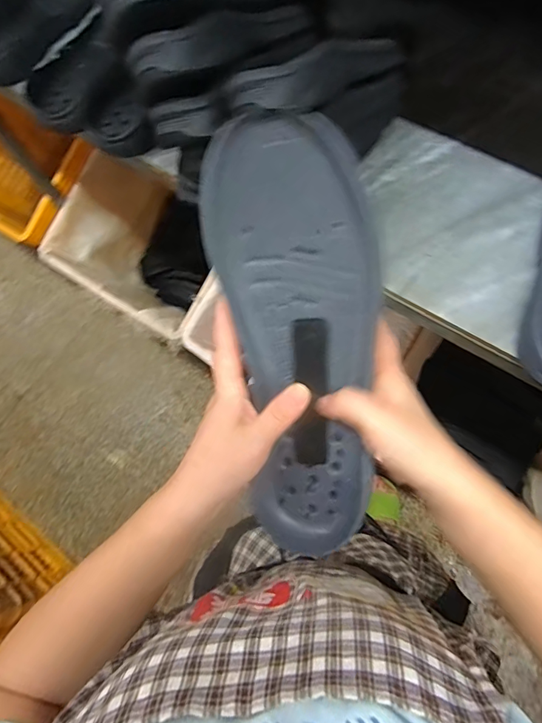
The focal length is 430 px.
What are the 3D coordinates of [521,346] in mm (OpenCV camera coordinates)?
(278, -17, 460)

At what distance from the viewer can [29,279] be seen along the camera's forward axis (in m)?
1.675

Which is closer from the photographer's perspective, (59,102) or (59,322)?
(59,102)

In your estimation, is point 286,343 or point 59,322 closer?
point 286,343

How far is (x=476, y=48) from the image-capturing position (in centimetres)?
61.4

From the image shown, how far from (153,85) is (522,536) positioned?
487mm

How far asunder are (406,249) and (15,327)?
1.571 m

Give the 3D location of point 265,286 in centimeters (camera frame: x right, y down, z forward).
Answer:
(-0.3, -5.4, 30.6)

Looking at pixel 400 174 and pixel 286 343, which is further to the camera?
pixel 400 174

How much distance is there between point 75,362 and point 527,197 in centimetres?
145.4

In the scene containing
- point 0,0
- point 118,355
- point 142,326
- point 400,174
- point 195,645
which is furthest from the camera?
point 118,355

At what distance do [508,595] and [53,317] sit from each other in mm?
1686

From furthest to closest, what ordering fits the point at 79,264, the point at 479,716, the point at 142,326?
the point at 79,264, the point at 142,326, the point at 479,716

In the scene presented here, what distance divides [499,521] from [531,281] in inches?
12.59

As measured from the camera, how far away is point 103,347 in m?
1.566

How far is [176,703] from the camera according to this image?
0.731 ft

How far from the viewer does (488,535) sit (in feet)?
0.945

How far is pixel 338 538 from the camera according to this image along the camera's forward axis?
32.9cm

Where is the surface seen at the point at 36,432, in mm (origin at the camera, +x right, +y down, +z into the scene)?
(-770, 231, 1508)

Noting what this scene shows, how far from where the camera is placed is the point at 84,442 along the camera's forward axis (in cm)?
147.7

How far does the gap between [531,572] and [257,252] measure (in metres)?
0.283

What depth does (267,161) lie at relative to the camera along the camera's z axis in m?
0.267

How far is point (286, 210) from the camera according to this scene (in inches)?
11.21
